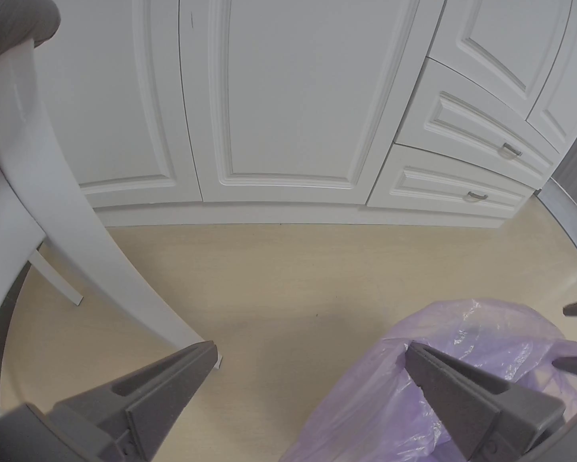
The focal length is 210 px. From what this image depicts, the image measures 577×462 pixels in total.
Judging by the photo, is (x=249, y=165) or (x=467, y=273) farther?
(x=467, y=273)

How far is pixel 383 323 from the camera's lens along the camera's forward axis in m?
0.39

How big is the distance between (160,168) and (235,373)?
0.42 m

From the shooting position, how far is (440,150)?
0.39m

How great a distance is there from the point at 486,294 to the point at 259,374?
67.6cm

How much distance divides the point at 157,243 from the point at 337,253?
461 mm

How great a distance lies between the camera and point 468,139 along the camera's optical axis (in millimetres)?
360

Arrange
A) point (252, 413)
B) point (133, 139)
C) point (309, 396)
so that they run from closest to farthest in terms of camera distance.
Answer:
point (252, 413)
point (309, 396)
point (133, 139)

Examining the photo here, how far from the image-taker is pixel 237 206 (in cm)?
50.1

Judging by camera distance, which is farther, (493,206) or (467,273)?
(493,206)

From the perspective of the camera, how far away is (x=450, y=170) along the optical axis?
17.17 inches

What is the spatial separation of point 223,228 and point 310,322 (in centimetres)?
32.3

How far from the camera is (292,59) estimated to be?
27.0cm

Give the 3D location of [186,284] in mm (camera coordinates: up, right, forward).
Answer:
(-112, -223, 419)

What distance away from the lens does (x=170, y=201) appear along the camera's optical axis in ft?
1.49

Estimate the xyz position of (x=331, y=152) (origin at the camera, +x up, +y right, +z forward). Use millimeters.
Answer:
(162, 86, 404)

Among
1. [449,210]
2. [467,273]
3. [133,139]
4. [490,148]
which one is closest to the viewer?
[133,139]

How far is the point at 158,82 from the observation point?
0.881 feet

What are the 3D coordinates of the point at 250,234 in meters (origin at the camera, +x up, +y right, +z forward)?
(-0.008, -0.097, 0.530)

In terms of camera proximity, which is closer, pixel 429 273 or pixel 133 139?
pixel 133 139

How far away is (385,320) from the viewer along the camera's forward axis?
39.3 cm

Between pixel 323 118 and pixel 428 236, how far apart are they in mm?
515

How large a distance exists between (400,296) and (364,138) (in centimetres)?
36.8
